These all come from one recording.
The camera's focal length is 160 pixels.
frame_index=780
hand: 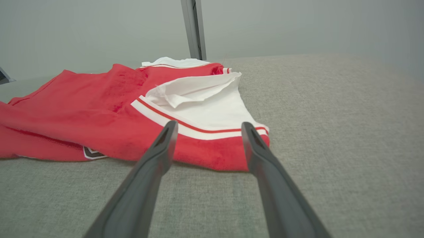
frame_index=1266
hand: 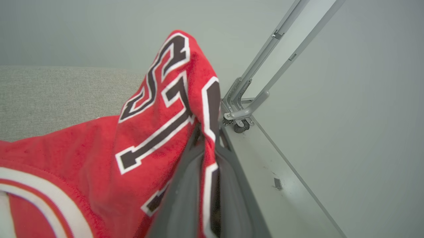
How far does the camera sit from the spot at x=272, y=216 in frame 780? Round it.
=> About 6 centimetres.
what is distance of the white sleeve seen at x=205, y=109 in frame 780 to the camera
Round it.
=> 19 centimetres.
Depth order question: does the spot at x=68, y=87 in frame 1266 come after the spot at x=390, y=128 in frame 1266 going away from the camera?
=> no
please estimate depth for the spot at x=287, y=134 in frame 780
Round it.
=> The depth is 17 centimetres.
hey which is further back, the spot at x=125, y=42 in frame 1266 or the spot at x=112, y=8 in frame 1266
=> The spot at x=125, y=42 in frame 1266 lies farther out.
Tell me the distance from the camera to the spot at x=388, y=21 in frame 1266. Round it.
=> Roughly 45 centimetres from the viewpoint.
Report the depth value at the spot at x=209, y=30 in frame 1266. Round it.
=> The camera is 60 centimetres from the spot at x=209, y=30 in frame 1266.
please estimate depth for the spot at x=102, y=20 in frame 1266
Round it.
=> I'd say 42 centimetres.
